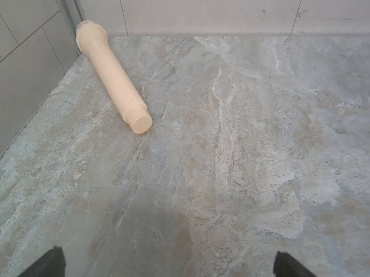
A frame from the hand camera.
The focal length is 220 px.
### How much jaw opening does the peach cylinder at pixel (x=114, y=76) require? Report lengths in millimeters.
About 33 millimetres

